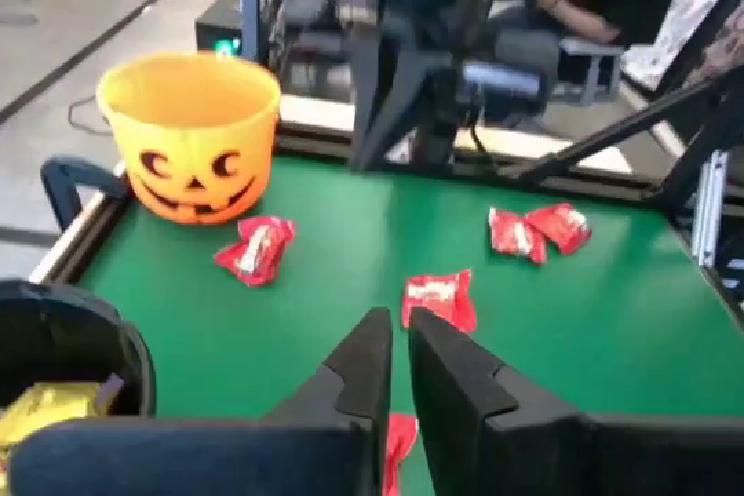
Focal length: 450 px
What's the distance between the gripper's fingertips and the glossy red candy packet near (x=401, y=422)?
Answer:
288 mm
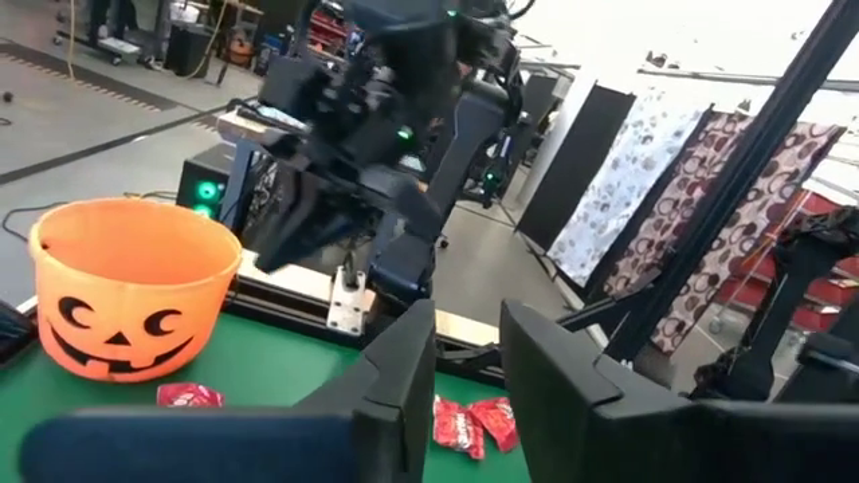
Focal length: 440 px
What's the distance between the gripper's fingertips and the red packet near (x=183, y=395)?
Answer:
407 mm
